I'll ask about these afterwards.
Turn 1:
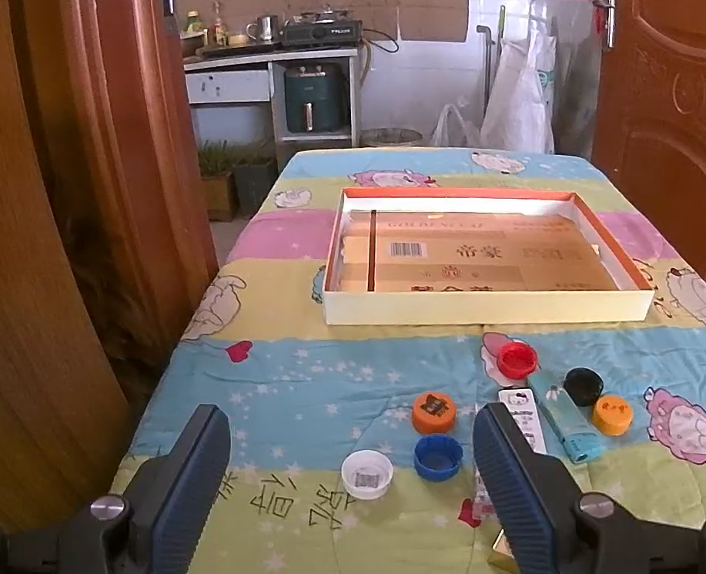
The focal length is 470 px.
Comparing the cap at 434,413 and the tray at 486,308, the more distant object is the tray.
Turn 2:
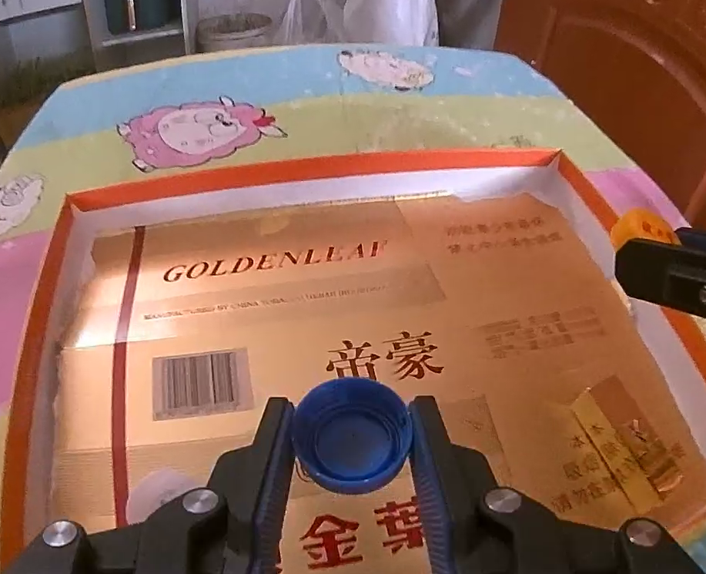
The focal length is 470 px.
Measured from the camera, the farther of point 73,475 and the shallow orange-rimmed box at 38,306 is the shallow orange-rimmed box at 38,306.
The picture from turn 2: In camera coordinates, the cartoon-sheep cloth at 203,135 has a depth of 32.8 cm.
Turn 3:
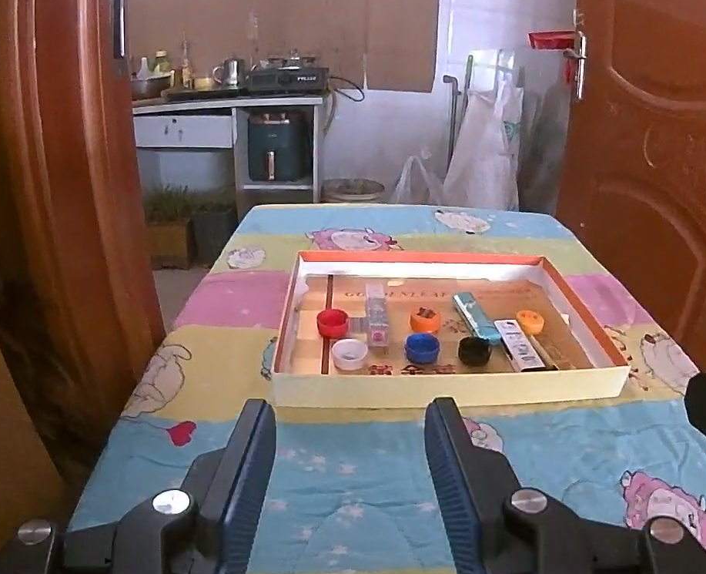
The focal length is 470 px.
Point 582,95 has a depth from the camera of 105.2 cm.
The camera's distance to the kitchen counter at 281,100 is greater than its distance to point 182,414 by 132.4 cm.
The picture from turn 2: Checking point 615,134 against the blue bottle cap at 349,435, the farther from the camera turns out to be point 615,134.
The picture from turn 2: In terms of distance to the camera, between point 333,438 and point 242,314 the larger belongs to point 242,314.
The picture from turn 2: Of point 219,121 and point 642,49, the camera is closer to point 219,121.
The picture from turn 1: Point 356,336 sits 38.7 cm from the camera.
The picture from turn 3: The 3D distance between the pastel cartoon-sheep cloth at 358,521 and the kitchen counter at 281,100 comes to 165.4 cm.
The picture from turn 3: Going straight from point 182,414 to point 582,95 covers 117.8 cm.
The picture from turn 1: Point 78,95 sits 26.8 cm from the camera.
